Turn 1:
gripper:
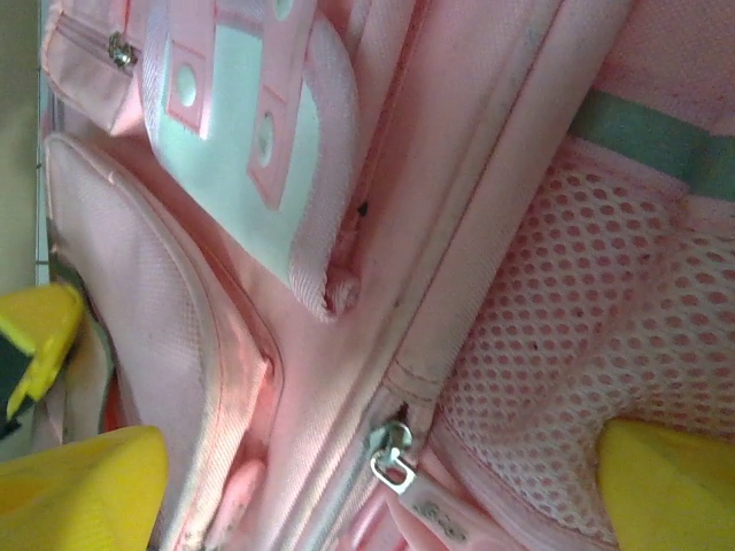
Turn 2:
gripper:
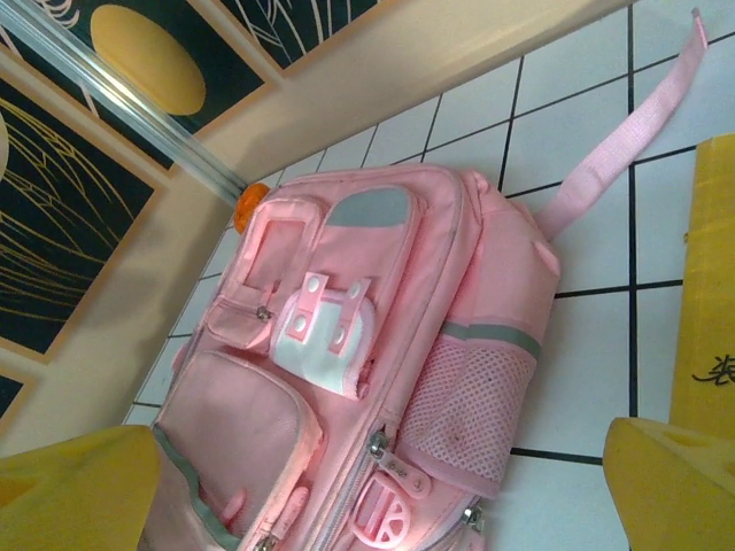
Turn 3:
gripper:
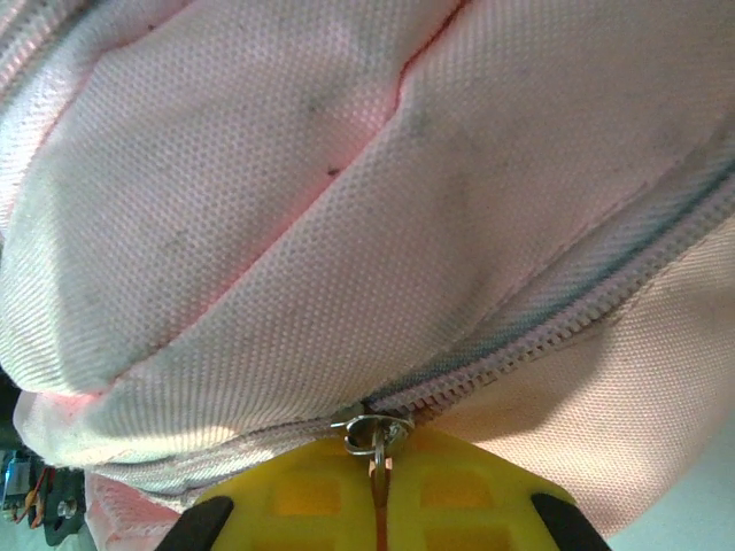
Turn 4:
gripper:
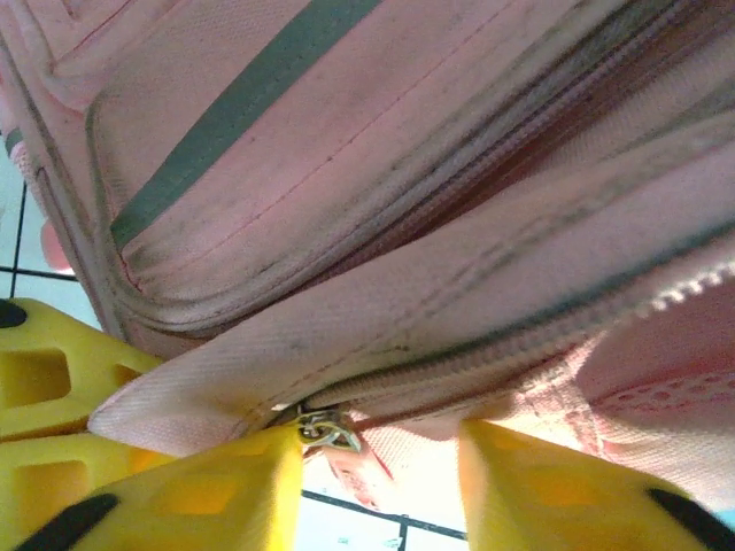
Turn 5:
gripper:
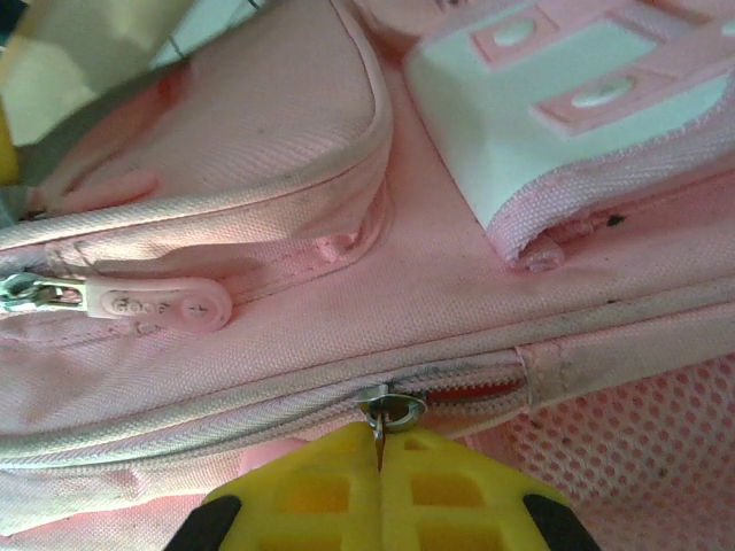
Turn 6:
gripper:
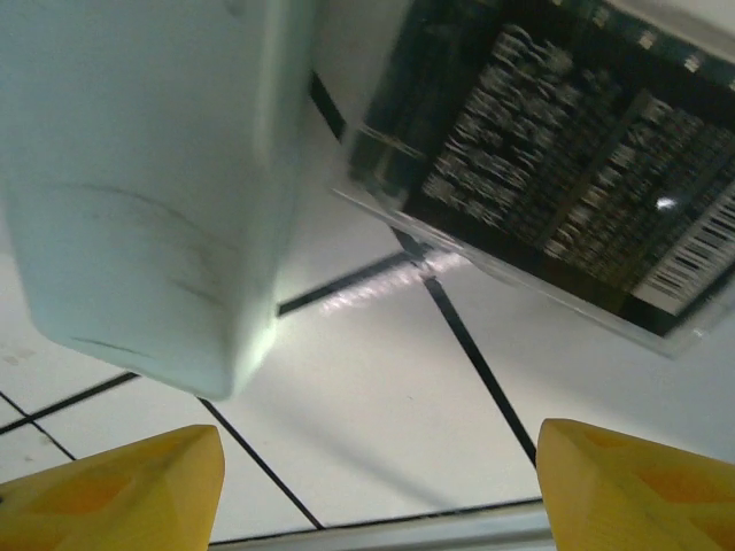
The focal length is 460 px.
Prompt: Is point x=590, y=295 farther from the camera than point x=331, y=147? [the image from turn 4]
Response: No.

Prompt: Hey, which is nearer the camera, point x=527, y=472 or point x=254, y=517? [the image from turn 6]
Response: Point x=527, y=472.

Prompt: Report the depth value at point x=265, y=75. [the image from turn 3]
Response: 0.068 m.

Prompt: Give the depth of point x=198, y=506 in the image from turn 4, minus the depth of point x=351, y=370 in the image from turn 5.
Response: -0.034 m.

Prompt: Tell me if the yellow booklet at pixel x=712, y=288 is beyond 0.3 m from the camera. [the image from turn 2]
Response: No.

